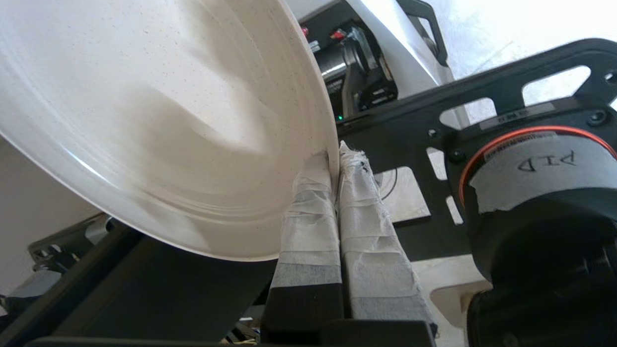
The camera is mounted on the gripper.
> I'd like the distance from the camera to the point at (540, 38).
around 874 millimeters
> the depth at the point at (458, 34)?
around 925 millimeters
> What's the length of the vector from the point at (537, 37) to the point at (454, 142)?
around 905 millimeters
